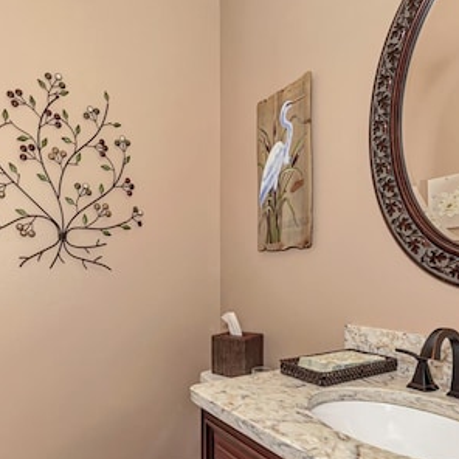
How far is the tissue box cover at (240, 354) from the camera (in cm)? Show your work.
Opposite edges: (210, 354), (264, 354)
True size ≈ 22.4 cm
Apparent size = 264 - 210 = 54 px
Focal length ≈ 380 px
Distance = focal length × true size / apparent size = 380 × 22.4 / 54 = 157.6 cm
